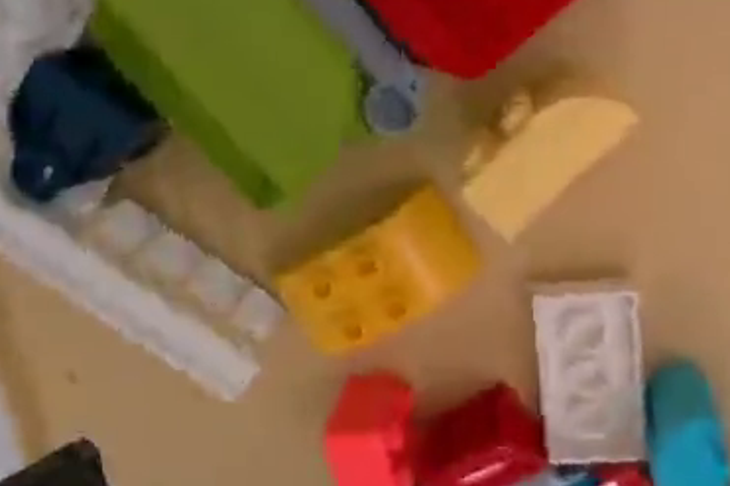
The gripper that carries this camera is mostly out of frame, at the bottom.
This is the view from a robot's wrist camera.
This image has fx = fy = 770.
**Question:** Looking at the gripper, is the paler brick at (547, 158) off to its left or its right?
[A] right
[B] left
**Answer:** [A]

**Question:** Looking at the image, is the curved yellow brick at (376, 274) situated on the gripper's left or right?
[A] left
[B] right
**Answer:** [A]

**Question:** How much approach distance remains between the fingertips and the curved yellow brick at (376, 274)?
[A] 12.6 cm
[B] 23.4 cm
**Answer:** [A]

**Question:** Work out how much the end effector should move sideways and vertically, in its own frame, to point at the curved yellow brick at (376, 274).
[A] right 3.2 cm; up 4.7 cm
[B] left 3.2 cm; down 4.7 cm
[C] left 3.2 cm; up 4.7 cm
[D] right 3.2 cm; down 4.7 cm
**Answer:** [B]

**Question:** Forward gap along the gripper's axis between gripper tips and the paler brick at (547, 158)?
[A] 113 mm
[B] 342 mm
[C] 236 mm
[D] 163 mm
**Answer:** [A]

